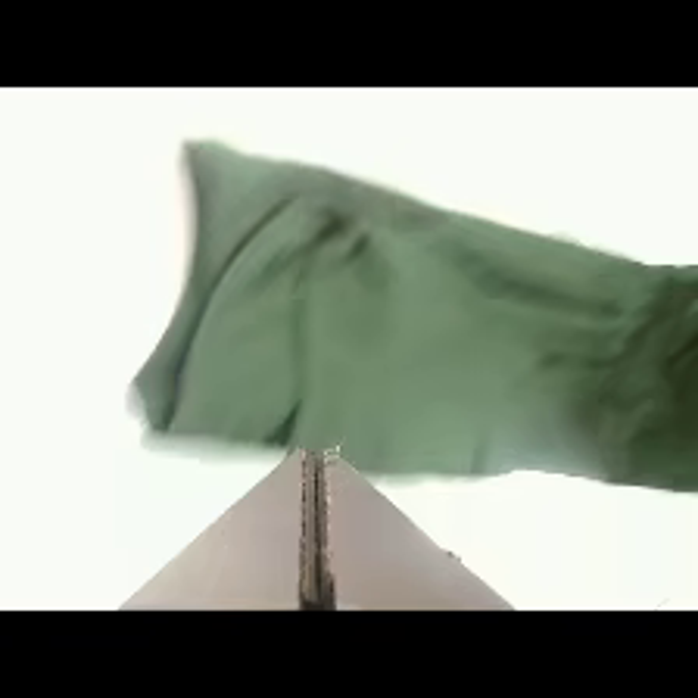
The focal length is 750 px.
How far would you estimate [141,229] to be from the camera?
36.3cm

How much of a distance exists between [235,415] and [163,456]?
1.62 inches

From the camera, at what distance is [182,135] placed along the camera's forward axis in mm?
370

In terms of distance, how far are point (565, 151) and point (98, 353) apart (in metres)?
0.33

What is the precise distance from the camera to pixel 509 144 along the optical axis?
47.0 centimetres

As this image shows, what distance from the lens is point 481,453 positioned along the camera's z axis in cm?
46.6

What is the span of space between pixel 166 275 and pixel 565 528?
1.096 ft

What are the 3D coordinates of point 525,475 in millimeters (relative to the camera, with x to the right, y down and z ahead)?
(133, 76, 499)

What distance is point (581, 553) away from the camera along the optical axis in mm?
540

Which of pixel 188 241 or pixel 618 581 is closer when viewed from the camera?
pixel 188 241

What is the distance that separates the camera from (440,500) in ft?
1.52

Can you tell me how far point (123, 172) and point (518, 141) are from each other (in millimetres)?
251

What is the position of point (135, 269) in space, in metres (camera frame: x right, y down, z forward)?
(-0.092, -0.044, 0.363)

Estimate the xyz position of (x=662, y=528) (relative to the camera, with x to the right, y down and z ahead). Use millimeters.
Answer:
(261, 130, 581)

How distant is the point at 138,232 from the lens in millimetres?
363

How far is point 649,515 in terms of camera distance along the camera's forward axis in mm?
574

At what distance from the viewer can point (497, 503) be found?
48.9 cm

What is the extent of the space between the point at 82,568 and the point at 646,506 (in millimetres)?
418

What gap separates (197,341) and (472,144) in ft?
0.70
